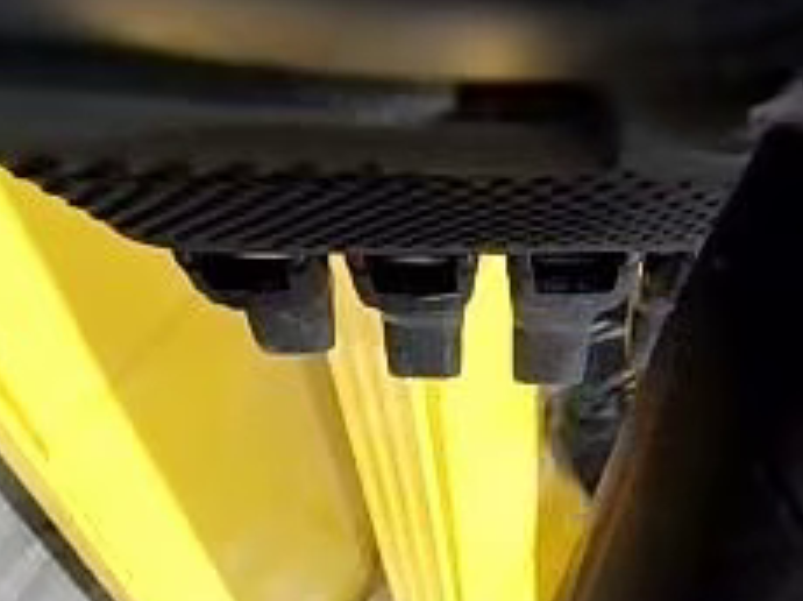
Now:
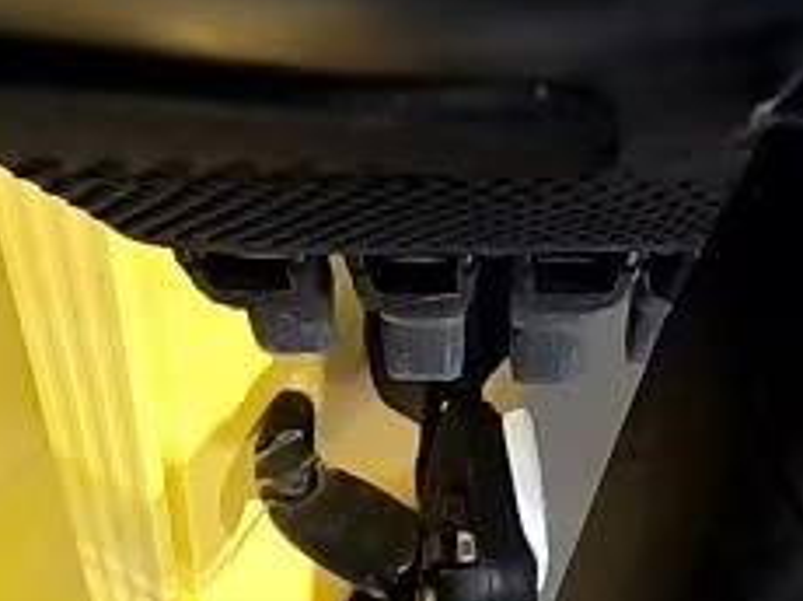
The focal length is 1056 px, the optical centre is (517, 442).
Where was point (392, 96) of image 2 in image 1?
on the gripper
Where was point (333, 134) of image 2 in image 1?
on the gripper
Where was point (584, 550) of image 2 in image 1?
on the gripper
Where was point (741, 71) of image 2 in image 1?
on the gripper
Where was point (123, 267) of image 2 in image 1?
out of view
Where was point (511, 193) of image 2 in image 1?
on the gripper
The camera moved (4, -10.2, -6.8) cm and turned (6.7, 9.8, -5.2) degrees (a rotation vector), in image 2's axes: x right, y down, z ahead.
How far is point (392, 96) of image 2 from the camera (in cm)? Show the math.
Same point in image 1: it moves with the camera, so can't triangulate
Estimated depth ≈ 6.3 cm
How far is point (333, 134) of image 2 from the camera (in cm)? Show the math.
Same point in image 1: it moves with the camera, so can't triangulate
Estimated depth ≈ 6.8 cm
